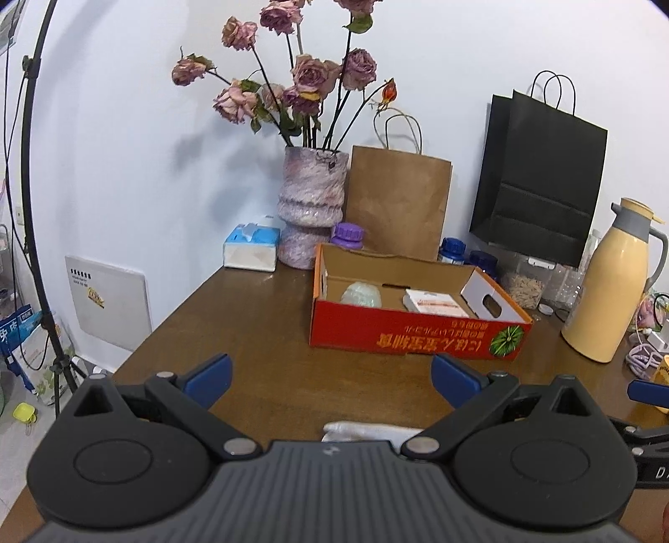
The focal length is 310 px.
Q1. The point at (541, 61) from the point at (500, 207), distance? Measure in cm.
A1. about 40.9 cm

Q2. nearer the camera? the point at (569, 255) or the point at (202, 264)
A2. the point at (569, 255)

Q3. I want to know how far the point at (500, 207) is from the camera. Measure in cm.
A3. about 52.5 cm

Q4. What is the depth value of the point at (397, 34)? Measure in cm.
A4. about 50.5 cm

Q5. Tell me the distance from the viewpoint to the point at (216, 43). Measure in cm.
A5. about 54.5 cm

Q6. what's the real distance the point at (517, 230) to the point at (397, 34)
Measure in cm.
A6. about 48.5 cm

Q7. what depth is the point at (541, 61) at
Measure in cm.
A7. about 46.6 cm

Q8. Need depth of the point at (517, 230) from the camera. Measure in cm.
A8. about 53.3 cm

